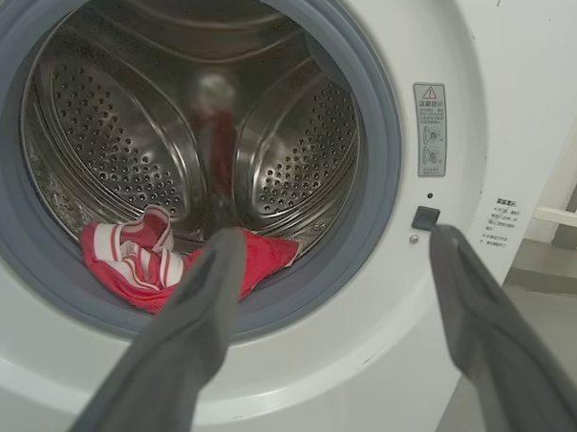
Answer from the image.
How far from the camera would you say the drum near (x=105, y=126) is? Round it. 73 cm
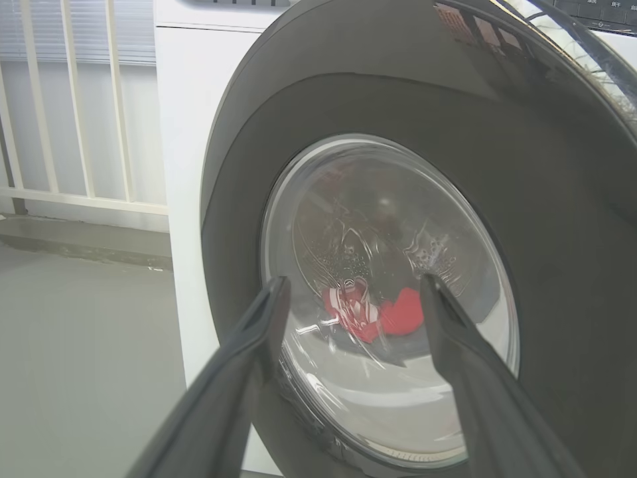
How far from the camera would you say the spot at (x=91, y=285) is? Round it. 130 cm
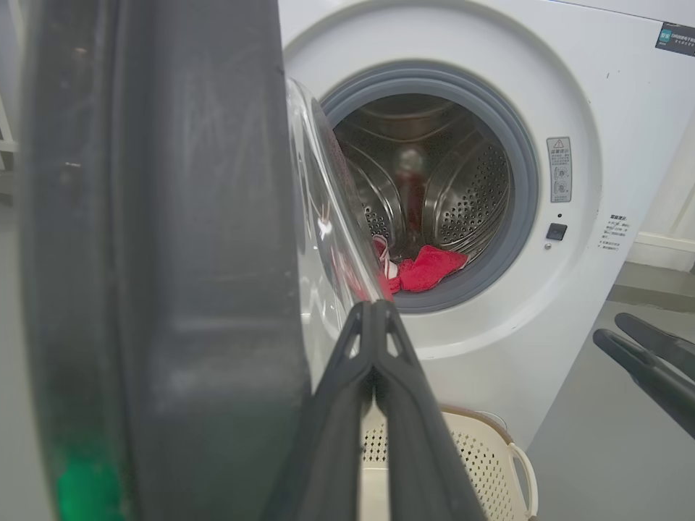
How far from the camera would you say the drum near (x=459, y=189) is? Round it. 81 cm
